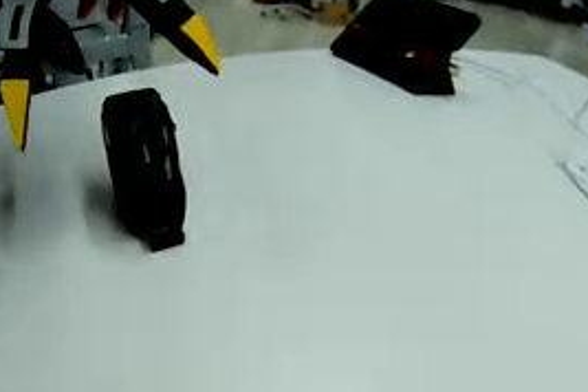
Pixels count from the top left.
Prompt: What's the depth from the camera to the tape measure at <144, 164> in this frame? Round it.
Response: 30 centimetres

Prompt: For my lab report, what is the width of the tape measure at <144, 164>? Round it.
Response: 5 centimetres

